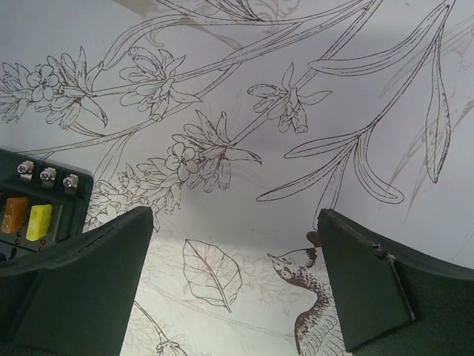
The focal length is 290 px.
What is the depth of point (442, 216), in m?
0.161
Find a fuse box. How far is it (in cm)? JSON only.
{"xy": [45, 196], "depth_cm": 16.5}
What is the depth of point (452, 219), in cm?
16.0
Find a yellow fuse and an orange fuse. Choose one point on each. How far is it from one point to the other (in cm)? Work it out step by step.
Yellow fuse: pixel (40, 216), depth ≈ 15.6 cm
Orange fuse: pixel (15, 208), depth ≈ 16.0 cm
Offset across the image ≈ 1.7 cm
Depth offset = 16.0 - 15.6 = 0.4 cm
Total distance = sqrt(offset across the image^2 + depth offset^2) = sqrt(1.7^2 + 0.4^2) = 1.7 cm
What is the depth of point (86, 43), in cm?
17.6
